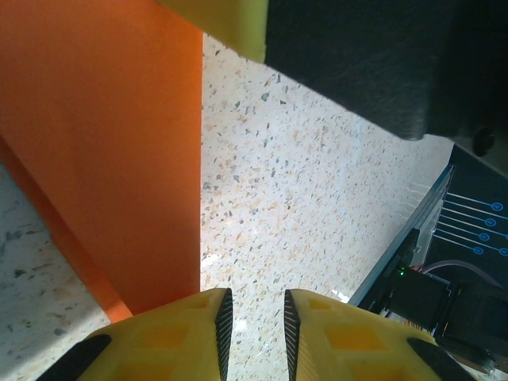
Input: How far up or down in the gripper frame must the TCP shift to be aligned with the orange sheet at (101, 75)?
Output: Nudge it 2.5 inches up.
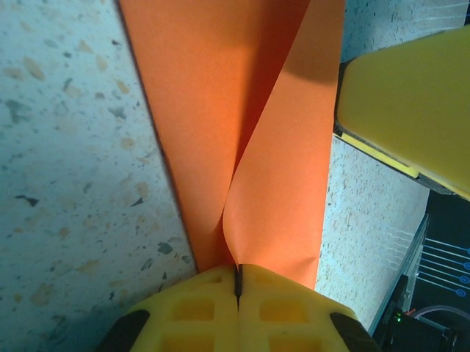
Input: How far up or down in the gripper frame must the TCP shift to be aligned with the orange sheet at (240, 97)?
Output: Nudge it 2.2 inches up.
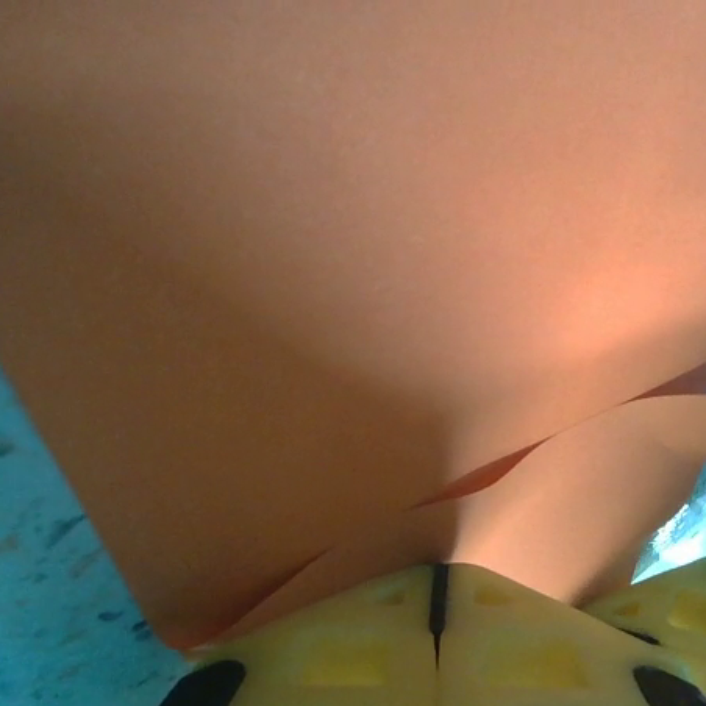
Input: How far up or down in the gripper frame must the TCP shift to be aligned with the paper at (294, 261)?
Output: Nudge it 2.3 inches up.
